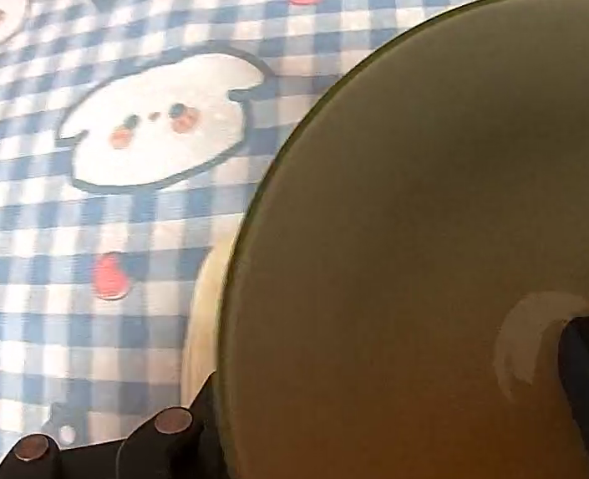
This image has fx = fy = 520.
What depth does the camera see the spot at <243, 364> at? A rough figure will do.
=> It's about 8 cm away.
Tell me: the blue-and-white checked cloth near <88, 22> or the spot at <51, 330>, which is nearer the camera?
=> That would be the spot at <51, 330>.
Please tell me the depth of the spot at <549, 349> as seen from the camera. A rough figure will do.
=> Depth: 11 cm.
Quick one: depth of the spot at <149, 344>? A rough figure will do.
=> 22 cm, roughly.
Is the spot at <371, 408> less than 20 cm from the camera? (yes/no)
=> yes
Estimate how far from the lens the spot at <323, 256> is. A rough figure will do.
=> About 9 cm from the camera.
